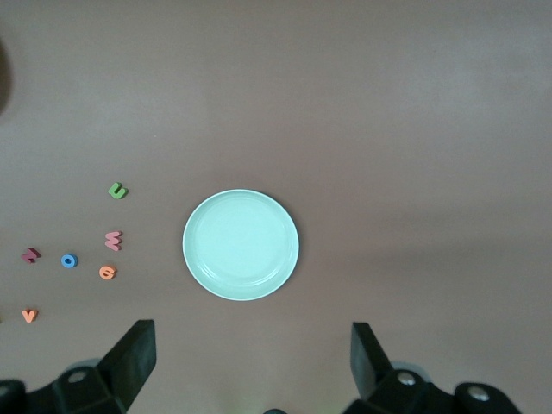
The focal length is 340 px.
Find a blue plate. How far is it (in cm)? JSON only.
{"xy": [240, 241], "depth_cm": 59.1}
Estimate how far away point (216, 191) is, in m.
0.58
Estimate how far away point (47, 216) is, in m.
0.59
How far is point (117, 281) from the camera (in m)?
0.61
